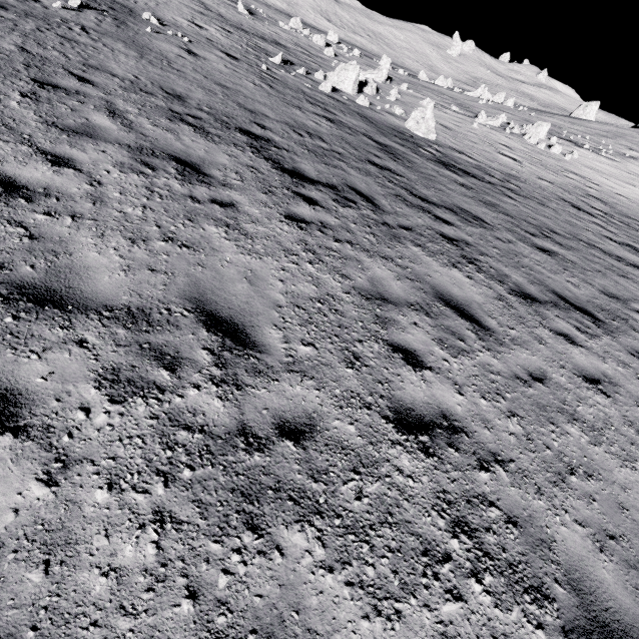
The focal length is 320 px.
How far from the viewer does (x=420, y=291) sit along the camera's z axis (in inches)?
220

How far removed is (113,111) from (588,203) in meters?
21.7

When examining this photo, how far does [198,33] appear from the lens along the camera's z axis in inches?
633

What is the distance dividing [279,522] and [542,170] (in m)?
24.8

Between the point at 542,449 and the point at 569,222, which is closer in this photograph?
the point at 542,449

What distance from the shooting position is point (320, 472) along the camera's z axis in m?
2.80

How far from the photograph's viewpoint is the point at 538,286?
7626 millimetres

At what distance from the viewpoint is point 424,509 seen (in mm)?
2886

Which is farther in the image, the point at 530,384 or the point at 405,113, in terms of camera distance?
the point at 405,113

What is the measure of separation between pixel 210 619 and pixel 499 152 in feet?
81.5

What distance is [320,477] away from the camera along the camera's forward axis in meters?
2.77

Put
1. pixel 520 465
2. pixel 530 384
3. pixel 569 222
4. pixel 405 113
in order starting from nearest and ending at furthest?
1. pixel 520 465
2. pixel 530 384
3. pixel 569 222
4. pixel 405 113

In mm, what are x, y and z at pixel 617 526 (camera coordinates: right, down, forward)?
(3239, 2250, 3484)

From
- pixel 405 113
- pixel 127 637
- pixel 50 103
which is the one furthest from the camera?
pixel 405 113

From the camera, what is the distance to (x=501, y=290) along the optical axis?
22.2 feet

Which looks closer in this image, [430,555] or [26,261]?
[430,555]

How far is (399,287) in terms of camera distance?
17.9ft

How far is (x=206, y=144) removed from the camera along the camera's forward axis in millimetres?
6943

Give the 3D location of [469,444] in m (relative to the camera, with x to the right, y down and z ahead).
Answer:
(1.67, 1.40, 3.58)

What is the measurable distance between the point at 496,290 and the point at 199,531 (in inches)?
262

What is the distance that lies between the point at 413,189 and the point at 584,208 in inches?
493

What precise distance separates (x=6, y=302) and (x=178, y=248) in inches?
72.1

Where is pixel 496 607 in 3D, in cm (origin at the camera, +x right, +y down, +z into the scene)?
(139, 227, 252)
